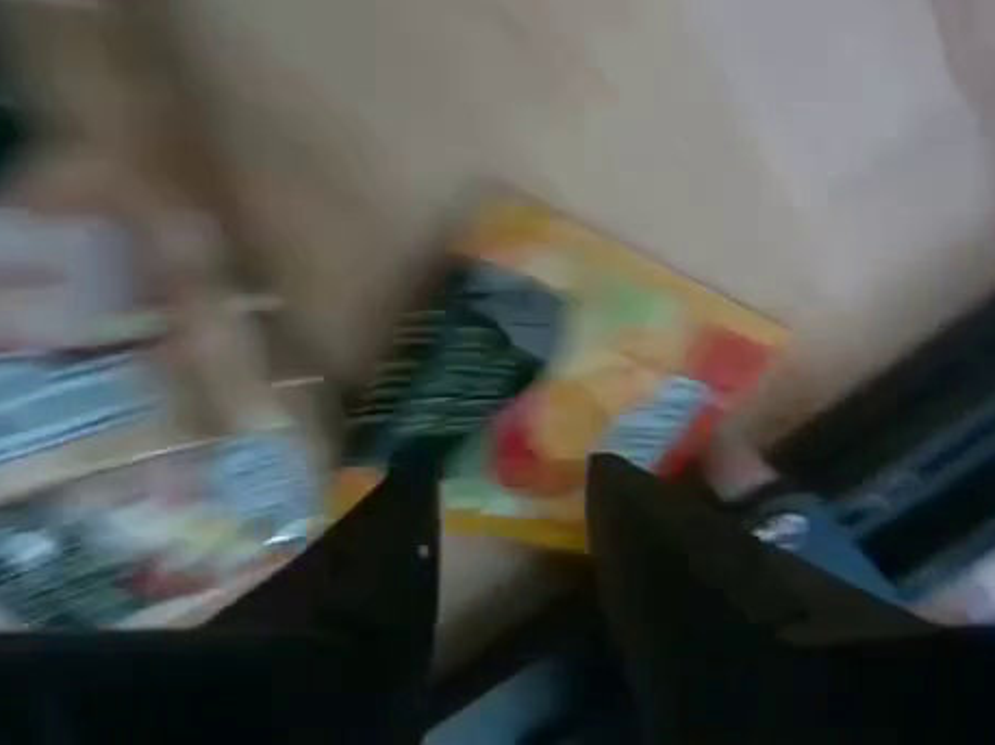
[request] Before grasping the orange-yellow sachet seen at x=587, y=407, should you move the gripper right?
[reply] Yep
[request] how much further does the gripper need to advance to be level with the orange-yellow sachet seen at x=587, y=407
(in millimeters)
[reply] 24 millimeters
